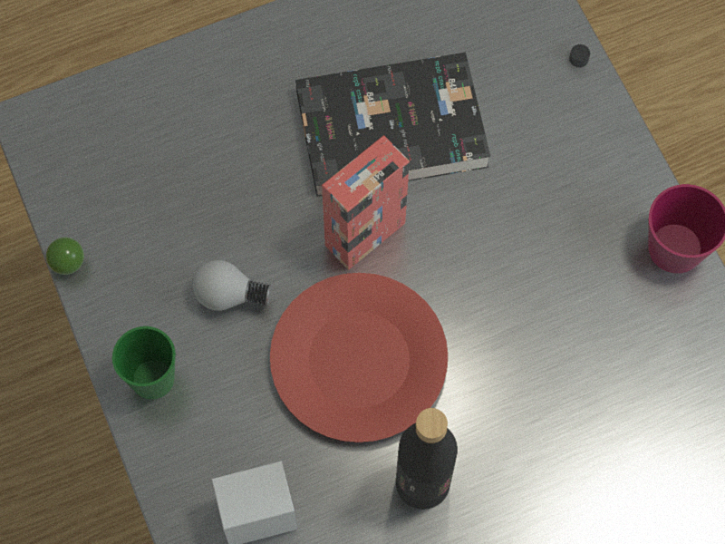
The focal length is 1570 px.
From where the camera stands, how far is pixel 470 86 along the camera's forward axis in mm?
1862

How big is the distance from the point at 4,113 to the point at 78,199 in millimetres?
147

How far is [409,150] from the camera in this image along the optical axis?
72.07 inches

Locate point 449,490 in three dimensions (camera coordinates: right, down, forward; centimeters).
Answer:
(9.4, 23.6, 170.0)

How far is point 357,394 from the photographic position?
5.734 ft

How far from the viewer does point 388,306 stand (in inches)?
70.12

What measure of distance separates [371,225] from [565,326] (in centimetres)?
25.1

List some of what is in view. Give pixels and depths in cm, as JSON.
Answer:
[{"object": "box", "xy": [365, 202], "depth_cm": 167.2}, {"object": "plate", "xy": [359, 356], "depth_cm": 176.4}]

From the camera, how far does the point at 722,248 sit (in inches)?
106.24

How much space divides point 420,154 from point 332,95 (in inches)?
5.06

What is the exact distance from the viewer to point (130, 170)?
1.85m

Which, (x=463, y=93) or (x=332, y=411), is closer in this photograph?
(x=332, y=411)

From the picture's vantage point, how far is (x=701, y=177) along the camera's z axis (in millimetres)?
2748

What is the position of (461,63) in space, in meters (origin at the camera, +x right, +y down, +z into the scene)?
(0.118, -0.249, 1.873)

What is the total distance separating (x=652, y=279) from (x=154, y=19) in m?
1.36

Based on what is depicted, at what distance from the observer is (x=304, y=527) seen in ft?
5.57

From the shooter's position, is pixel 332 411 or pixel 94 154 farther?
pixel 94 154

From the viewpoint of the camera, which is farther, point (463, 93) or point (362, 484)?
point (463, 93)
